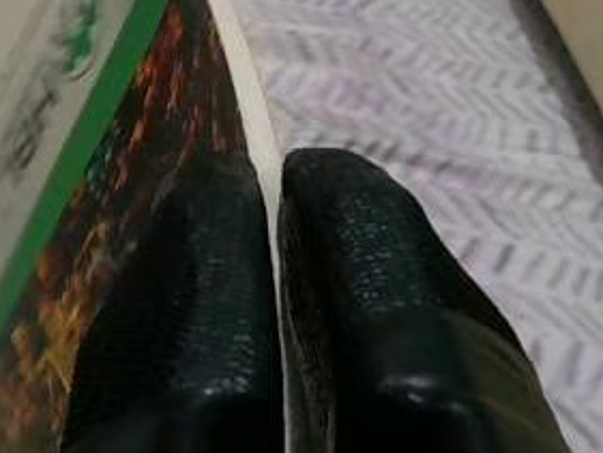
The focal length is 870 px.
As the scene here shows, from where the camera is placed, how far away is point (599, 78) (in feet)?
1.87

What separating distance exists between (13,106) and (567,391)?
1.061ft

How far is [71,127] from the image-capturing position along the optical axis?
173 millimetres

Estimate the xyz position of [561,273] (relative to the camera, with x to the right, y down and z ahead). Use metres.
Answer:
(0.140, 0.024, 0.498)

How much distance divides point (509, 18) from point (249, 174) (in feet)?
2.17

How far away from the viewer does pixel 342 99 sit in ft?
1.89

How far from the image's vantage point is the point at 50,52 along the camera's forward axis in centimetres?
18.7

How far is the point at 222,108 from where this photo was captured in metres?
0.12

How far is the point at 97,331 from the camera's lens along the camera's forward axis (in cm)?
7.3

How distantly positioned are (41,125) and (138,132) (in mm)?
51

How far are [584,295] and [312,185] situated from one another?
0.43 metres

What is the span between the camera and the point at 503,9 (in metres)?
0.72

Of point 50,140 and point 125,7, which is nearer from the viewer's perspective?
point 125,7

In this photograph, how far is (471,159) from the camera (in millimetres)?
557

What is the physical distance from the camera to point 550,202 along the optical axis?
54.2 centimetres

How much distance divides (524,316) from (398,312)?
16.33 inches

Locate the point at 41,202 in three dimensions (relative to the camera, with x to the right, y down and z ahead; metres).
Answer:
(-0.056, -0.005, 0.184)

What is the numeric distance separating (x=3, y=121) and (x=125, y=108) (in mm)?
70

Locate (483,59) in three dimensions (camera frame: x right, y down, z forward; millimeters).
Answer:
(135, -126, 652)
